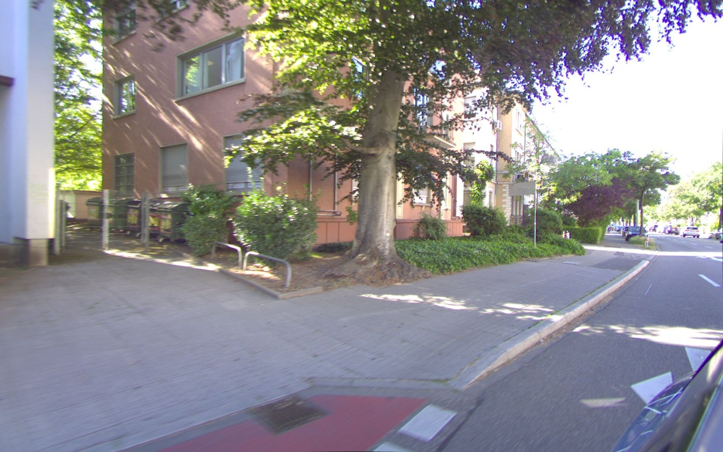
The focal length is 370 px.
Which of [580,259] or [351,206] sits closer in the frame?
[351,206]

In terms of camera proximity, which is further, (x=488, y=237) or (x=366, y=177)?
(x=488, y=237)

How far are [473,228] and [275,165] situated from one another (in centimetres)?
996

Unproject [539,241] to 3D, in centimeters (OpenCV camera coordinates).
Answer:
(810, 85, 1659)

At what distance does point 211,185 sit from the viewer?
38.4 ft

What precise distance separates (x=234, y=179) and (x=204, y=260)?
416 cm

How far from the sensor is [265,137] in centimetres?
826

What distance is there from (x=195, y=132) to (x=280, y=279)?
8.69m

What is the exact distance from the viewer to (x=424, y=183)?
985 centimetres

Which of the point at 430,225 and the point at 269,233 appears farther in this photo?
the point at 430,225

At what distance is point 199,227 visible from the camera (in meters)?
9.80

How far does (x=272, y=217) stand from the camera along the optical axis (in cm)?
853

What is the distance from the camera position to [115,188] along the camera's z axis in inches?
689

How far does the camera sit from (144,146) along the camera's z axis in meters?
15.9

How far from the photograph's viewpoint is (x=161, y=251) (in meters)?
11.3

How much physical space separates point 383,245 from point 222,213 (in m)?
5.38

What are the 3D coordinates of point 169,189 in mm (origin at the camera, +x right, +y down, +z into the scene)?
(-7606, -1260, 15172)

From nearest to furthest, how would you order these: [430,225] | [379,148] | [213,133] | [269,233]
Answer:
[269,233], [379,148], [213,133], [430,225]

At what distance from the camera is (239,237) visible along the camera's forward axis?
27.4 feet

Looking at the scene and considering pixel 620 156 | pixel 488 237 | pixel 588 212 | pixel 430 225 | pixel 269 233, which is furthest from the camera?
pixel 620 156

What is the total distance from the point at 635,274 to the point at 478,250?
15.8 ft

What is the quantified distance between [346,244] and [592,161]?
2569 cm

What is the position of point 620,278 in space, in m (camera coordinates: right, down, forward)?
(6.94, 1.43, 9.83)
